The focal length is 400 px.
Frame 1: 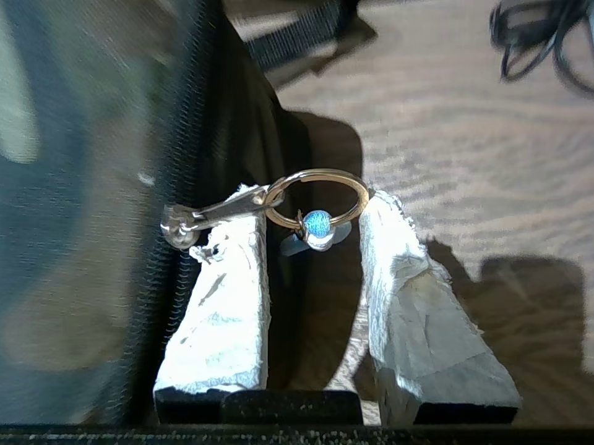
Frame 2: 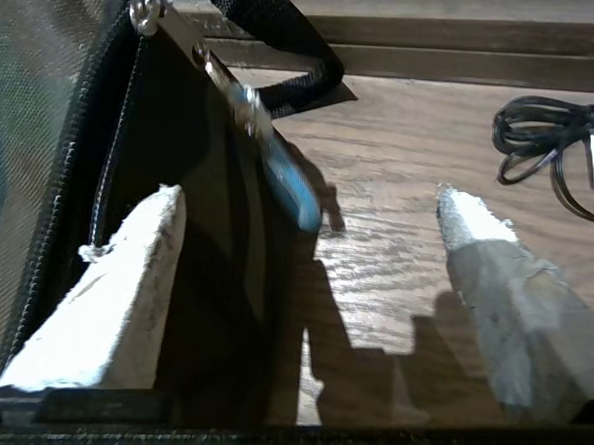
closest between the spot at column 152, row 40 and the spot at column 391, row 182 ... The spot at column 152, row 40.
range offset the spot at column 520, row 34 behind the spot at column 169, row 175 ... 4 in.
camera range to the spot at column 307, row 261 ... 11 in.
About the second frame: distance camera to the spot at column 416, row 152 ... 11 in.
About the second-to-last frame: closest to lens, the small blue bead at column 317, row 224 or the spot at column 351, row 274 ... The small blue bead at column 317, row 224.
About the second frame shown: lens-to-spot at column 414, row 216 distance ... 10 in.
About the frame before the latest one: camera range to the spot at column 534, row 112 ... 10 in.
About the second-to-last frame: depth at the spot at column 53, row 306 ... 5 in.
